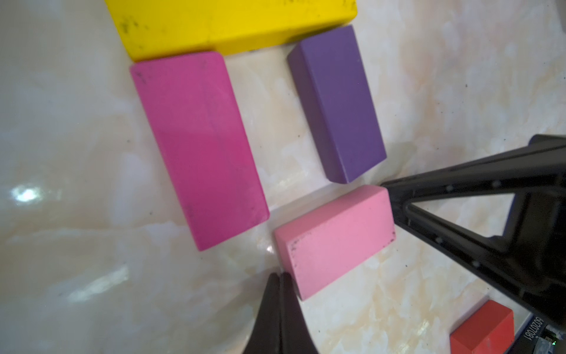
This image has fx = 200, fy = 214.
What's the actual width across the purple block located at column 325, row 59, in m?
I'd estimate 0.03 m.
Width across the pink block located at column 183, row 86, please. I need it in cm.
I'd put it at 3 cm.
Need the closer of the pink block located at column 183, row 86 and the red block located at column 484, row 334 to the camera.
Should be the pink block.
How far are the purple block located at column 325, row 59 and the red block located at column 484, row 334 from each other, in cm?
About 23 cm.
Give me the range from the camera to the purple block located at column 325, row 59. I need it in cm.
The purple block located at column 325, row 59 sits about 8 cm away.
